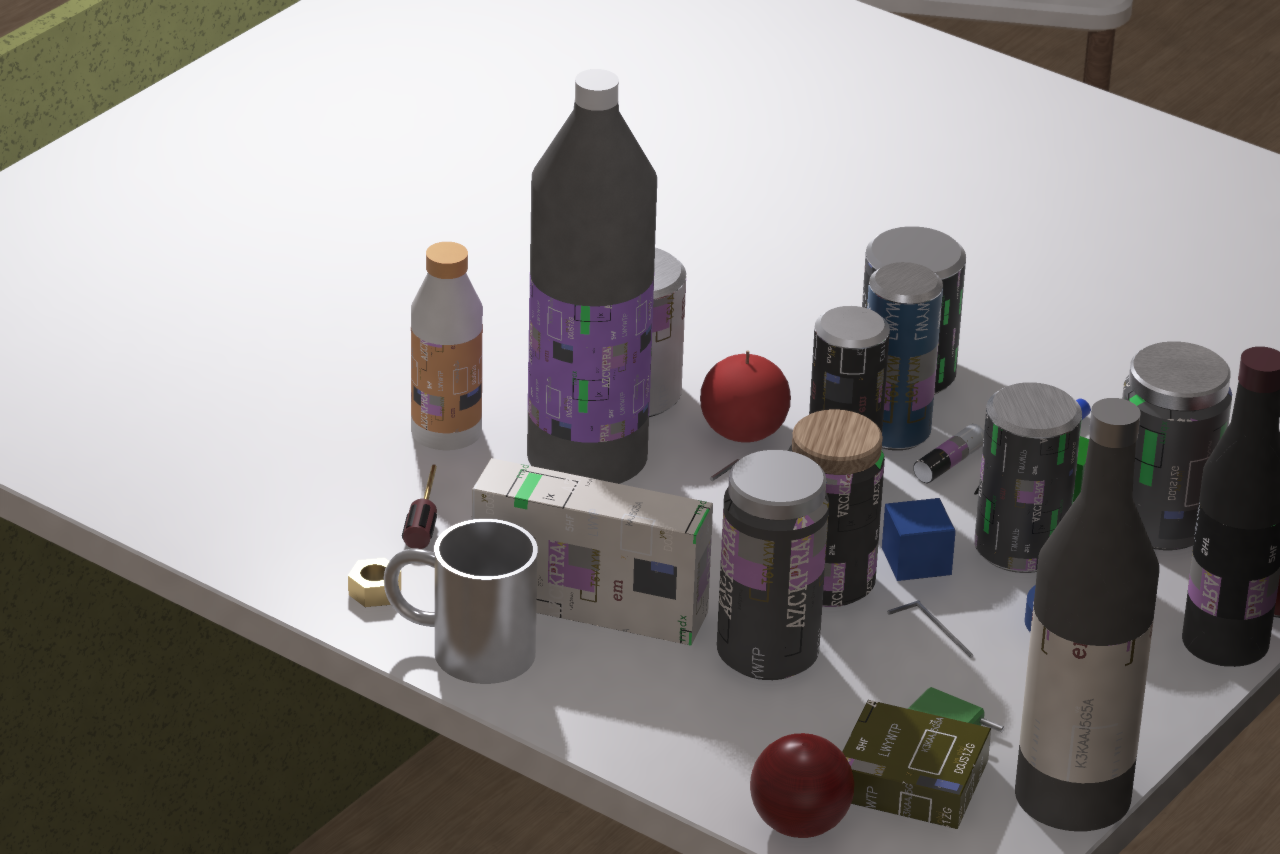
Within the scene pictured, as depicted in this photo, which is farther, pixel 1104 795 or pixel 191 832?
pixel 191 832

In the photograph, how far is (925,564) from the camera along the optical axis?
9.430 ft

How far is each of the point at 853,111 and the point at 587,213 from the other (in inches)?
25.15

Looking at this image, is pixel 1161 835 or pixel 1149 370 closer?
pixel 1149 370

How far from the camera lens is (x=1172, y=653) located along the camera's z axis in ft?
9.25

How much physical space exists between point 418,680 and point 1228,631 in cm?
54.8

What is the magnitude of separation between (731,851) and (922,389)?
1.564ft

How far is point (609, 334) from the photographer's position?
2889mm

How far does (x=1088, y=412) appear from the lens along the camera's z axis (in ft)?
10.00

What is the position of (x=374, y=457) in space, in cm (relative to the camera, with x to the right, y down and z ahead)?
(-19.2, 2.2, 298.6)

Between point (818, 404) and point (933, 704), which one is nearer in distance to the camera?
point (933, 704)

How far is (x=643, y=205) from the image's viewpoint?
2847mm

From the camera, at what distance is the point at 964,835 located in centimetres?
265.1

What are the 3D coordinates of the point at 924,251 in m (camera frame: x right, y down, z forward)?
(0.209, -0.129, 3.033)

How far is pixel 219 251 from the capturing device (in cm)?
321.3

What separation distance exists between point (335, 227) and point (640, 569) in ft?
1.90

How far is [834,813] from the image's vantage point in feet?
8.58
